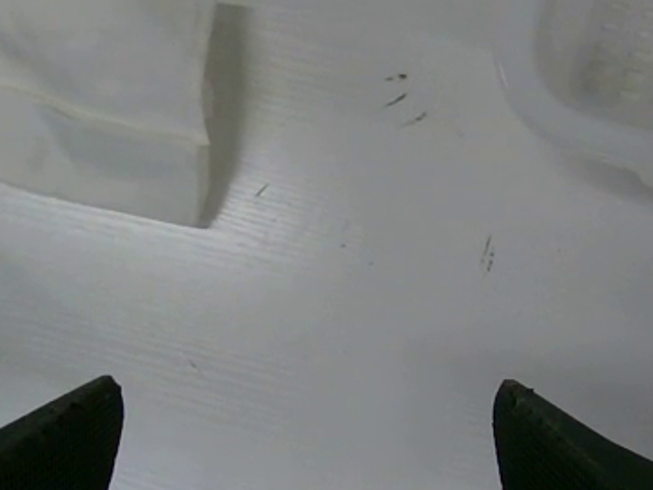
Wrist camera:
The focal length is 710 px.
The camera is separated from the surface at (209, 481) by three hundred sixty-seven millimetres.
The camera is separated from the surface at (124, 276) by three hundred seventy-four millimetres.
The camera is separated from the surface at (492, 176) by three hundred forty-nine millimetres.
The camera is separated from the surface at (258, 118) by three hundred sixty-five millimetres.
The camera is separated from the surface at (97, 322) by three hundred seventy-six millimetres.
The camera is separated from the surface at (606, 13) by three hundred forty-one millimetres.
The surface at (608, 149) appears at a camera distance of two hundred forty-three millimetres.
